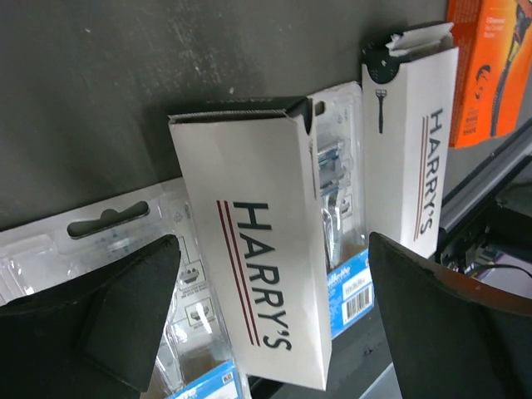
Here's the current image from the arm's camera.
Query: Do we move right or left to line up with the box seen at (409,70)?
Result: Right.
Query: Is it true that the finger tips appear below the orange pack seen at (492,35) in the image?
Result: Yes.
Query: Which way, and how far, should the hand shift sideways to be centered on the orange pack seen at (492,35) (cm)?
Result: Right 16.1 cm.
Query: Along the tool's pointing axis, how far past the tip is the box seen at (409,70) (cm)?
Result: Approx. 9.4 cm.
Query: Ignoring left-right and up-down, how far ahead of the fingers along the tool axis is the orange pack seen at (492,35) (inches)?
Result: Approx. 6.5 in.
